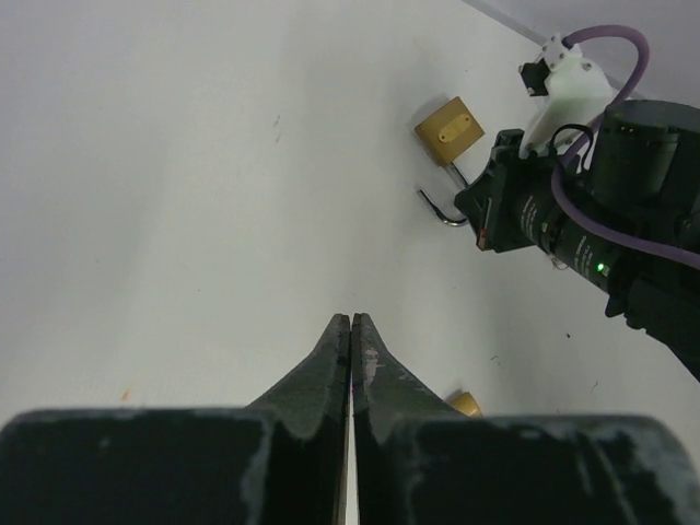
(1) Estimate how far point (x=73, y=56) lies from point (x=444, y=70) in the physical scene. [inches] Leave out the unit.
Solution: 14.0
(2) What's the distance to point (x=191, y=35) from the camera position? [inches] Leave out the unit.
Solution: 16.5
(3) I want to know how far point (x=336, y=276) is from the camera. [inches] Leave out the unit.
Solution: 16.7
(4) Is point (x=232, y=322) less than 20 in away from where the picture was taken? Return a boolean.
Solution: true
(5) Check whether the distance from the camera to point (x=587, y=187) is below 16 in. Return a boolean.
Solution: true
